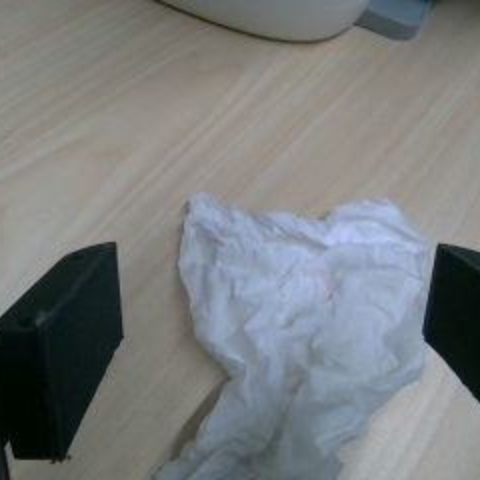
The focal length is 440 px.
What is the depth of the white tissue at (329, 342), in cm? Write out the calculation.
Actual size ≈ 8.5 cm
Edges: (199, 336), (423, 347)
Size in pixels = sqrt((423 - 199)^2 + (347 - 336)^2) = 224 px
Depth = focal length * actual size / size in pixels = 440 * 8.5 / 224 = 16.7 cm
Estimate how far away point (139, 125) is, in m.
0.195
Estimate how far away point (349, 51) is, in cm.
23.9
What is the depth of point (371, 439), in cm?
14.5
